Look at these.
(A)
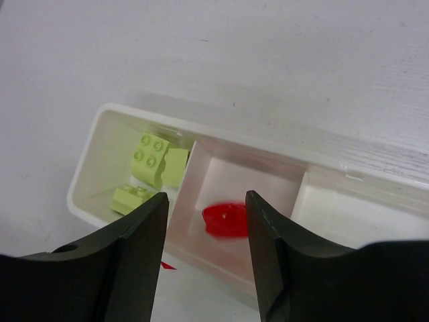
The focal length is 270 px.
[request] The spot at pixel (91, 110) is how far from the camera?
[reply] 0.313 meters
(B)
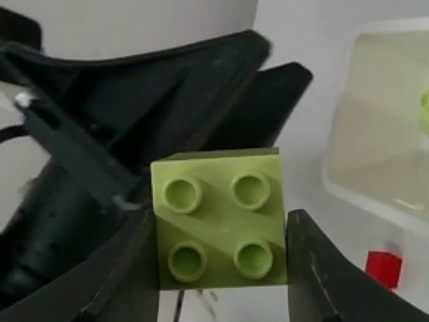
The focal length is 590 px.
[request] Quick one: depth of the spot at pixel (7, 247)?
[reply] 0.286 meters
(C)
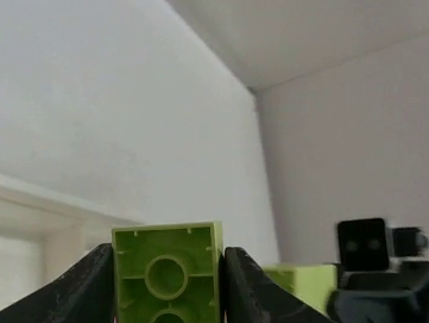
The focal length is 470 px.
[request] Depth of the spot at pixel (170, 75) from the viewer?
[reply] 0.612 meters
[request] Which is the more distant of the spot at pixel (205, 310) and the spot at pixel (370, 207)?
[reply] The spot at pixel (370, 207)
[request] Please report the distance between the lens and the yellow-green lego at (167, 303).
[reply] 0.132 meters
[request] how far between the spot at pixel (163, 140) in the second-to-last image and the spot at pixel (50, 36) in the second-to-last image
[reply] 0.504 meters
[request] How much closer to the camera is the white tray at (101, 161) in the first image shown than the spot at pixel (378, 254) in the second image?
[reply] 0.127 meters
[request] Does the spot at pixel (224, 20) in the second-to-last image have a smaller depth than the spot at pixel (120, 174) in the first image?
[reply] No
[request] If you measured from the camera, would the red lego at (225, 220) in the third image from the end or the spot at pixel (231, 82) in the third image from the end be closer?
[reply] The red lego at (225, 220) in the third image from the end
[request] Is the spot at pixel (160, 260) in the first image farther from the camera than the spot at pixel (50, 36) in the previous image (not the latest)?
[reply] No
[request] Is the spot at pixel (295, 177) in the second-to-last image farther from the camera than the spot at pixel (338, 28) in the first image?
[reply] Yes
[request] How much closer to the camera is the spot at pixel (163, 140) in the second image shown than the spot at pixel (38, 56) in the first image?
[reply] 0.126 meters
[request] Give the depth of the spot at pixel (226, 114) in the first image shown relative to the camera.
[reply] 0.248 meters
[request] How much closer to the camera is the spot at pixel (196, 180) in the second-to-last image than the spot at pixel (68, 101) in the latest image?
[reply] 0.264 meters
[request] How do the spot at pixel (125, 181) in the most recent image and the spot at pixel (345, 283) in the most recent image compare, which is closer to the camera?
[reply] The spot at pixel (345, 283) in the most recent image
